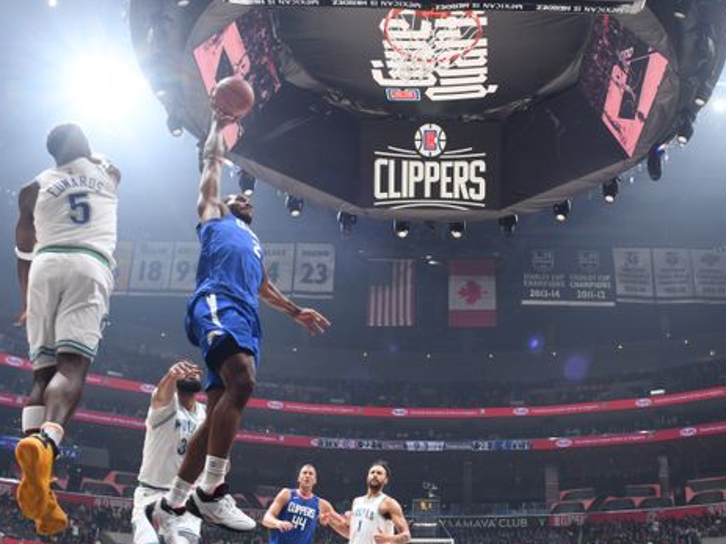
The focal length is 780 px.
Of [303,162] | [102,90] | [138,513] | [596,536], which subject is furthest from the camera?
[596,536]

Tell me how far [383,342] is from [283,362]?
223 inches

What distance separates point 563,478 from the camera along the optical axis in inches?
1574

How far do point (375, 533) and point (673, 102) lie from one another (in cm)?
607

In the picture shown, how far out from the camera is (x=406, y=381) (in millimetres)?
42667

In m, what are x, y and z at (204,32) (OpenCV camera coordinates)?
(-1.69, -2.60, 8.70)

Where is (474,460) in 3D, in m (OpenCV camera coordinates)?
(5.98, 10.07, 41.38)

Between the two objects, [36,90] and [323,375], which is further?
[323,375]

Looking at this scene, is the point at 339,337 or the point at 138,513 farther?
the point at 339,337

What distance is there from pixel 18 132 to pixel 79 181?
87.9 feet

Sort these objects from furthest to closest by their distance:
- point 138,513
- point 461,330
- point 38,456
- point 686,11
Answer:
point 461,330, point 686,11, point 138,513, point 38,456

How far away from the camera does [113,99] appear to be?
2550cm

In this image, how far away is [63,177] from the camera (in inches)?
184

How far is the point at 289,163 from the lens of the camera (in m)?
10.2

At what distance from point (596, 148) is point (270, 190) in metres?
22.4

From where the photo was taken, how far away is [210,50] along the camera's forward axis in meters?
8.97

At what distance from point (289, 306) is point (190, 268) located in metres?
26.4

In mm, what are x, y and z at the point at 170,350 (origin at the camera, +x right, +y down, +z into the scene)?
(-10333, 4256, 43433)

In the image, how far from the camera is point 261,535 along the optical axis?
120ft

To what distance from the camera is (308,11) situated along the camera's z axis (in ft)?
31.5

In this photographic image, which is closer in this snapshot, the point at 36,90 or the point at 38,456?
the point at 38,456

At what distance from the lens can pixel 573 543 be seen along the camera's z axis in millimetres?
35140

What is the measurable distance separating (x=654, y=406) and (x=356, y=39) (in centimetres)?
3295
